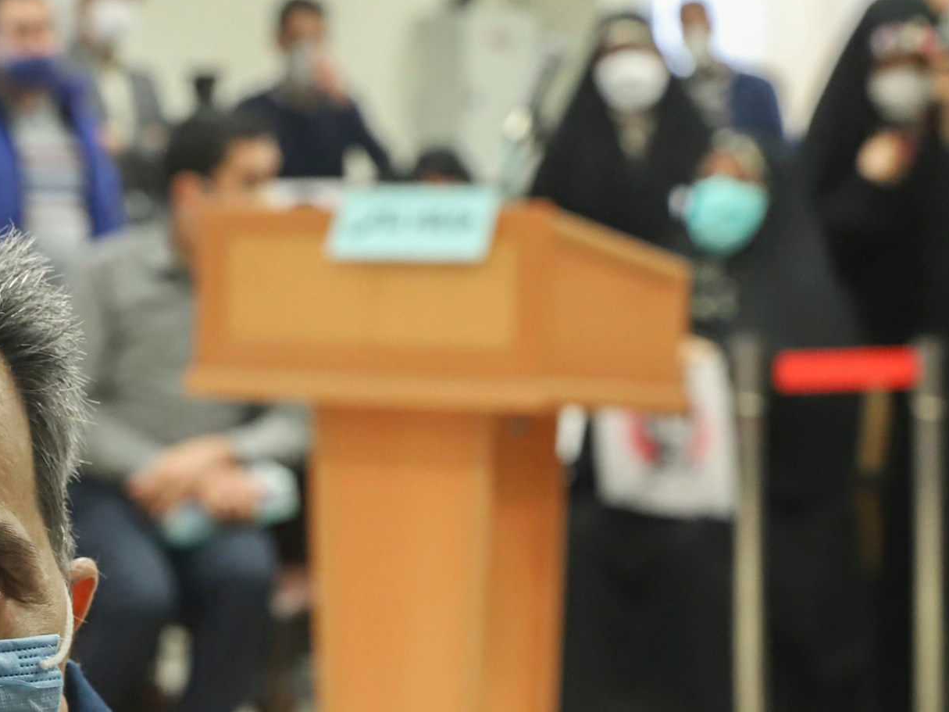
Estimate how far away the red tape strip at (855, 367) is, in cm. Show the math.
Edges: (771, 372), (921, 366)
Actual span ≈ 35.9 cm
Span in the image = √((921 − 771)² + (372 − 366)²) = 150 px
Focal length ≈ 2200 px
Distance from the camera = focal length × actual span ÷ span in the image = 2200 × 35.9 ÷ 150 = 526.5 cm
